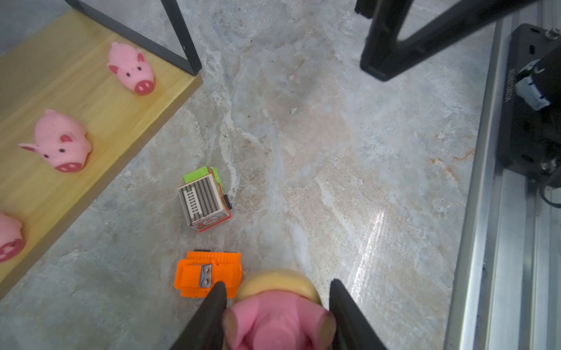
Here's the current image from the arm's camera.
Query: Please determine whether the orange car @ <209, 273> is closer to the camera than the pink figurine @ <279, 318>. Answer yes or no.
Result: no
Query: is the camera less than 30 millimeters away from the surface at <242, 325>
Answer yes or no.
Result: no
Query: Estimate the distance between the camera and the surface at <86, 194>. Give it in millimetres. No need to be exact. Just the number.
Result: 170
Query: How long would a straight line from the pink figurine @ <279, 318> to the orange car @ <209, 273> be (millimetres)? No need to be exact. Just the number.
Result: 75
